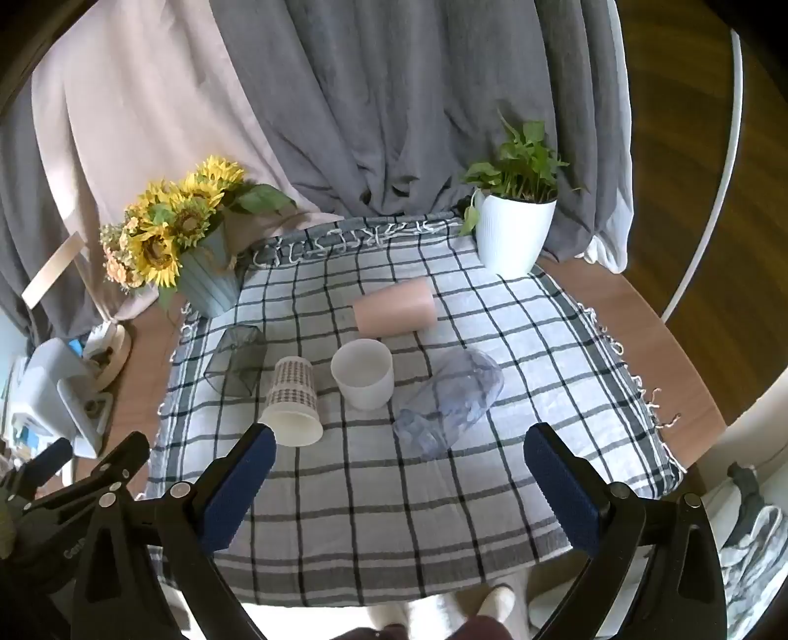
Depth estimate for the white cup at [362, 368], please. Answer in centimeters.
I'd say 33.6 cm.
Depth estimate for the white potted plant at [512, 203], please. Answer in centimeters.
I'd say 40.1 cm.
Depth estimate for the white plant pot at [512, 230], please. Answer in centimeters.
I'd say 44.1 cm.
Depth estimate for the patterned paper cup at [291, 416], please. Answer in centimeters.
I'd say 30.4 cm.
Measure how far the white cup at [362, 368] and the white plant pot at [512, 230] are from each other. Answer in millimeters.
The distance is about 322 mm.
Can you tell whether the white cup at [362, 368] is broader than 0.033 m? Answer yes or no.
yes
